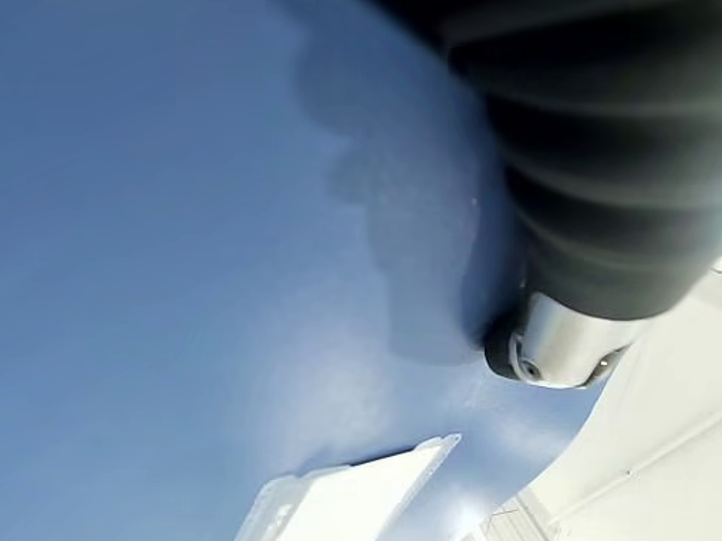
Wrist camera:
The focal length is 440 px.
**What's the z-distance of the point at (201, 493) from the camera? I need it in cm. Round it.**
9 cm

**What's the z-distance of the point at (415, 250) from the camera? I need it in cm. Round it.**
9 cm

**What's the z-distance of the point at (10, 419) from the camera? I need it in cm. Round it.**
6 cm

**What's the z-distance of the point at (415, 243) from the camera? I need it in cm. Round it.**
9 cm

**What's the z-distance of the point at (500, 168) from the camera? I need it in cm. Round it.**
9 cm

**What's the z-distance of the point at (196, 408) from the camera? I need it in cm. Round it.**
8 cm

